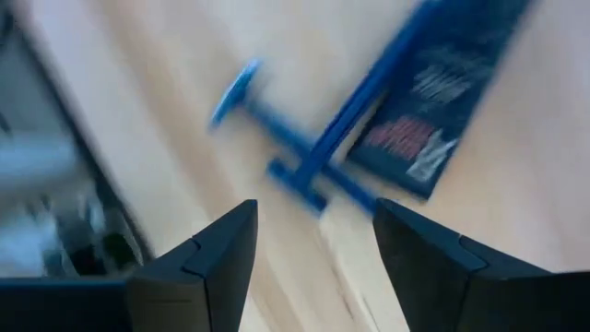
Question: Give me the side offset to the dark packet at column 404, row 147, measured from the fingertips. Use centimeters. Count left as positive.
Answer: -4.2

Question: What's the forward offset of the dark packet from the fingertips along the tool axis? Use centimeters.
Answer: 4.2

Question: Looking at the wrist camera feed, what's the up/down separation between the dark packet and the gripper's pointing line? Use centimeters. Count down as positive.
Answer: -1.4

